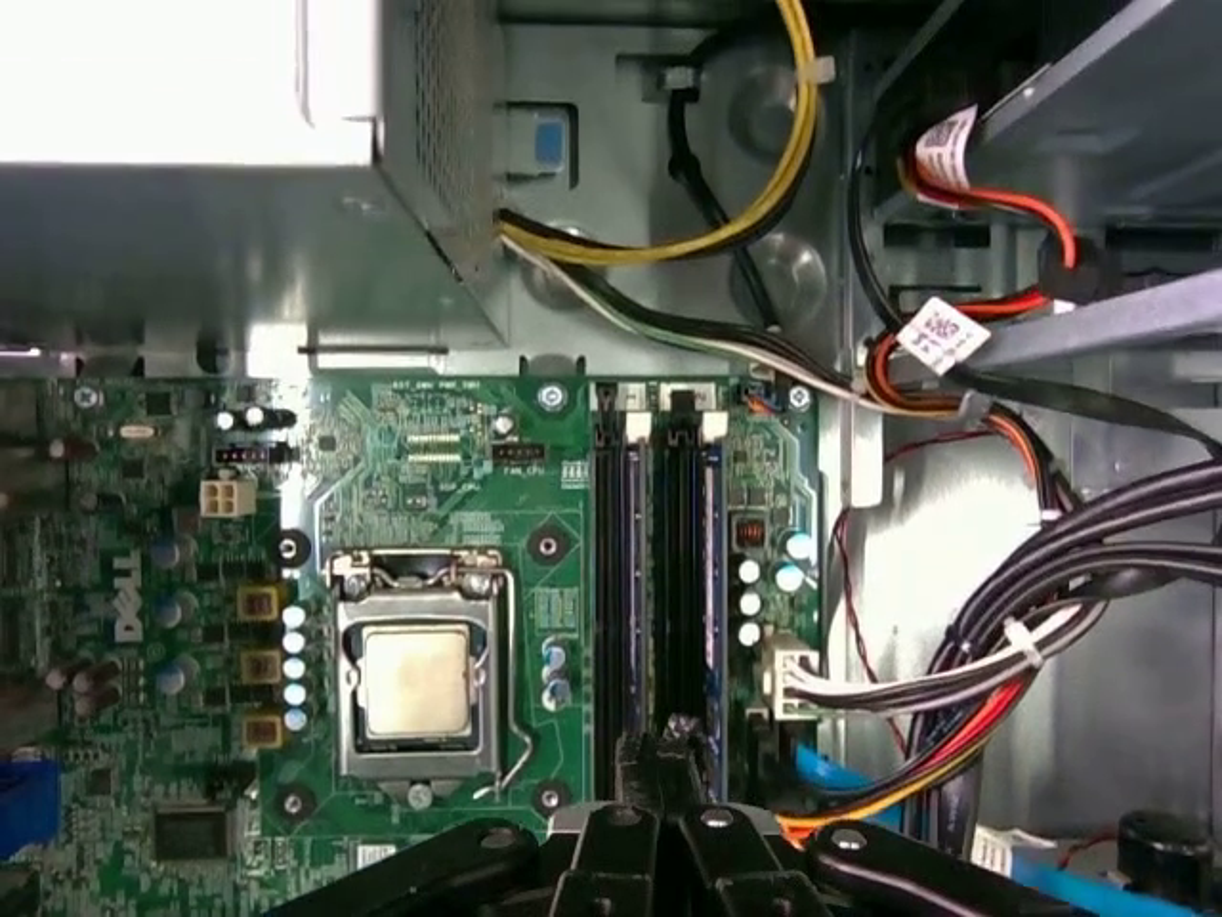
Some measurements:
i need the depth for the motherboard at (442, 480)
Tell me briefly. About 221mm from the camera.
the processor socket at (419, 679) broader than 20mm yes
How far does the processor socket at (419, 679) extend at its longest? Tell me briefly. Approximately 66mm.
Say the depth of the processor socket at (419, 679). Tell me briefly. Roughly 216mm from the viewpoint.
